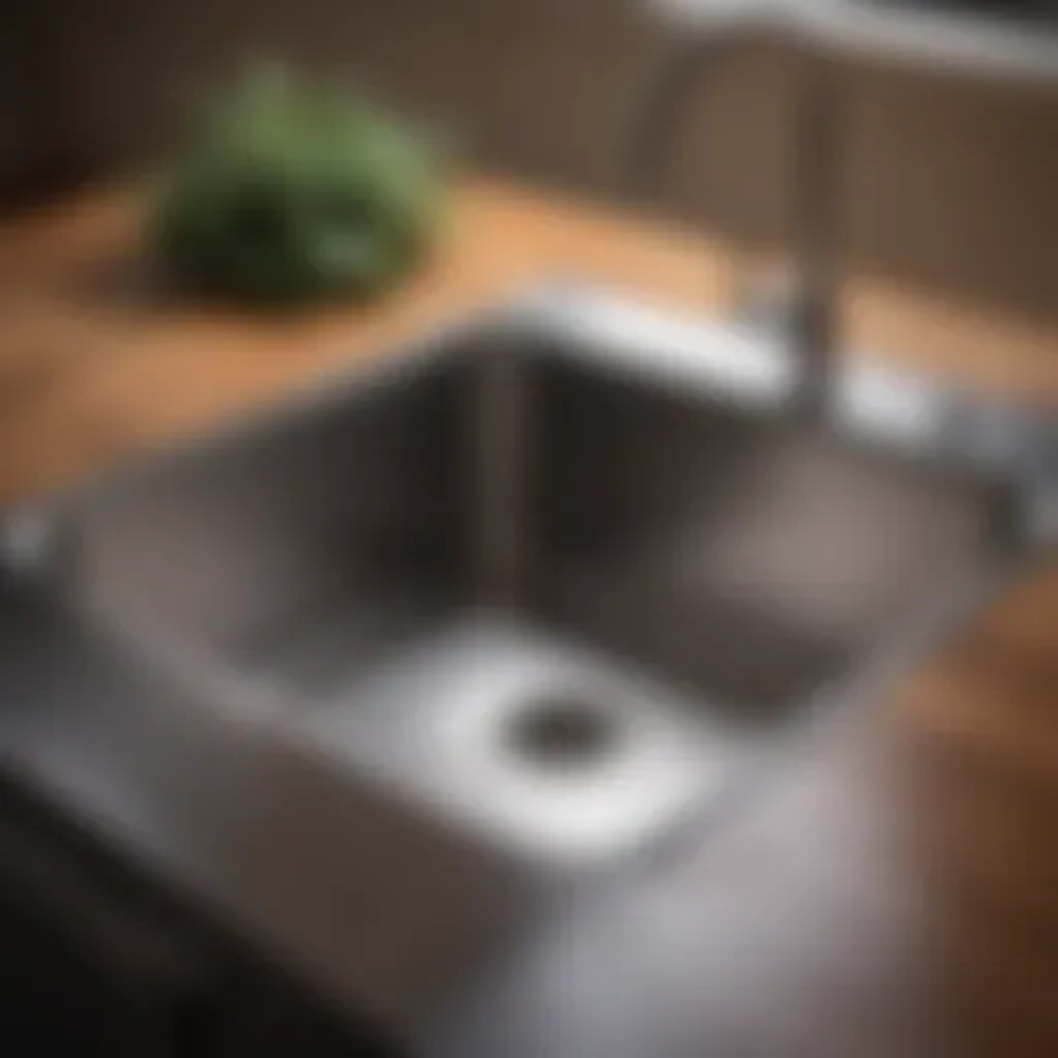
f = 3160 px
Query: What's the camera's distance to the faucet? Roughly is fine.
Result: Approximately 2.1 meters.
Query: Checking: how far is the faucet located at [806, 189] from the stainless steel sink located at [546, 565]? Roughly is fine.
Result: They're about 0.3 meters apart.
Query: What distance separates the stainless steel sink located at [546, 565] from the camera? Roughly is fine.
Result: 2.2 meters or so.
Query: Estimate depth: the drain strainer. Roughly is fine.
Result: I'd estimate 2.1 meters.
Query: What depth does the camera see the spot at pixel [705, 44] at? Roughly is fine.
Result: The camera is 2.0 meters from the spot at pixel [705, 44].
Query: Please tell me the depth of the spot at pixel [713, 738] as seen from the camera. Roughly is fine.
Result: 2.1 meters or so.
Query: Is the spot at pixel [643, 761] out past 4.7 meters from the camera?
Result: no
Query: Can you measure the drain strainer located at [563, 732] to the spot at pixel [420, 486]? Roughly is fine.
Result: Roughly 0.2 meters.
